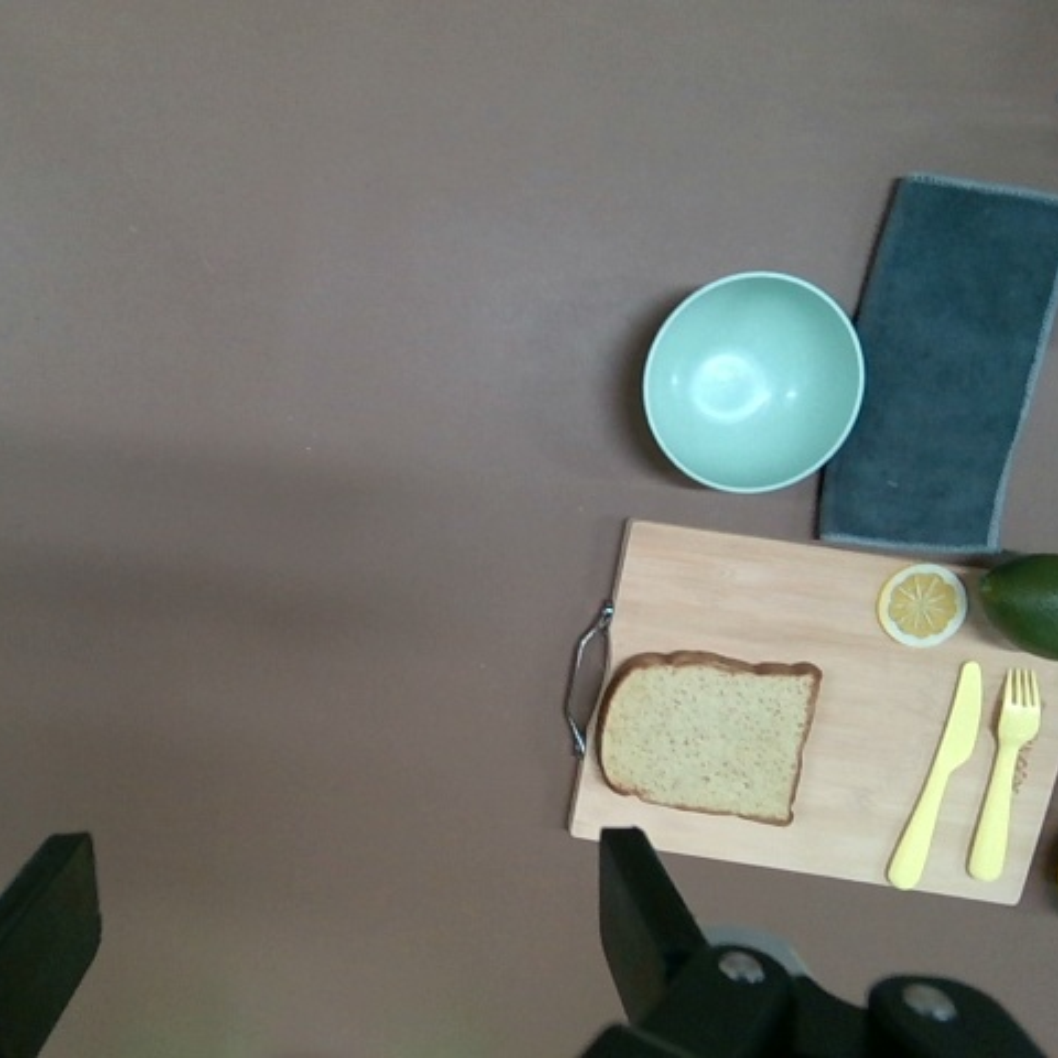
Question: teleop here, will the slice at pixel (x=702, y=732) fit between the pads at 20 centimetres open?
Answer: yes

